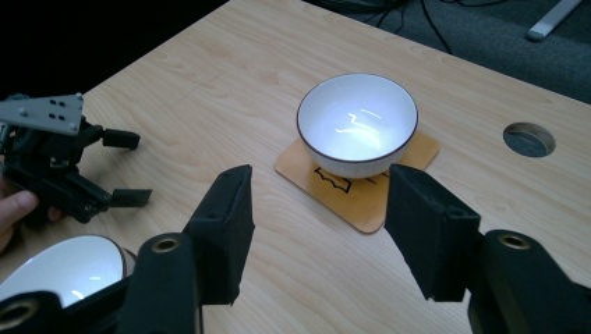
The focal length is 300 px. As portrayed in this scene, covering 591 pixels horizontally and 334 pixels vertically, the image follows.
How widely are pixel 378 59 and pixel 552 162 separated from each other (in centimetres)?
24.6

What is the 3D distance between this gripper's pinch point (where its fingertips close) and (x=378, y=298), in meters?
0.202

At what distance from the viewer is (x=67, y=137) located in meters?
0.296

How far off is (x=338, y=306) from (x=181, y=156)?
0.849 ft

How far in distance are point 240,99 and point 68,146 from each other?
0.211 metres

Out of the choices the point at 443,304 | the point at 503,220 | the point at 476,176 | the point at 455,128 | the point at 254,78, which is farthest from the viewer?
the point at 254,78

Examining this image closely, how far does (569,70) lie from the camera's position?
123.9 cm

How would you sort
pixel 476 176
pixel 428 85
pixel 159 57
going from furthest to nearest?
1. pixel 159 57
2. pixel 428 85
3. pixel 476 176

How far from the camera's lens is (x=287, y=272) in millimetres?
291

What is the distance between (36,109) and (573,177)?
20.57 inches

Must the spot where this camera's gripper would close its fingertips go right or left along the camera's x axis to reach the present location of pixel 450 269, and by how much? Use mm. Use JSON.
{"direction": "right", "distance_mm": 29}

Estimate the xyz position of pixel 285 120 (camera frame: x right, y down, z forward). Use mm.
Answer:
(-13, -61, 397)

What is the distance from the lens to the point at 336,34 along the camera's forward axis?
48.4 centimetres

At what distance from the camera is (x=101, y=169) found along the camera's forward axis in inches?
15.58

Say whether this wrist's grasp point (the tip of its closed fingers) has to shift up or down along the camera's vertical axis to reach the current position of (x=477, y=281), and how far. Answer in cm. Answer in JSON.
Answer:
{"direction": "down", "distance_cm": 2.0}

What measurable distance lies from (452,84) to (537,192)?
16.8 centimetres

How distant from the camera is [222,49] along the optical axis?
1.646 ft

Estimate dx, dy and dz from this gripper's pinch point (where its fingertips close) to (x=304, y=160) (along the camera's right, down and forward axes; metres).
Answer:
(0.002, -0.013, 0.240)

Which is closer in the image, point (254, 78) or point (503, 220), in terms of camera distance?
point (503, 220)

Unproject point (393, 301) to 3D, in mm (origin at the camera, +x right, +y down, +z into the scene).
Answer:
(87, 119, 265)

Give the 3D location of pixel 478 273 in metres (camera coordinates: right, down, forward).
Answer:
(0.043, 0.025, 0.070)

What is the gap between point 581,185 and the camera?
29.7 cm

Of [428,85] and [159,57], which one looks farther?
[159,57]

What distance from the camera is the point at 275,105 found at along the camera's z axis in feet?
1.360

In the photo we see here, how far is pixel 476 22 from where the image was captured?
1.481m

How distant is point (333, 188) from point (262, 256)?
0.336 feet

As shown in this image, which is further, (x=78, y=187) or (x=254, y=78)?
(x=254, y=78)
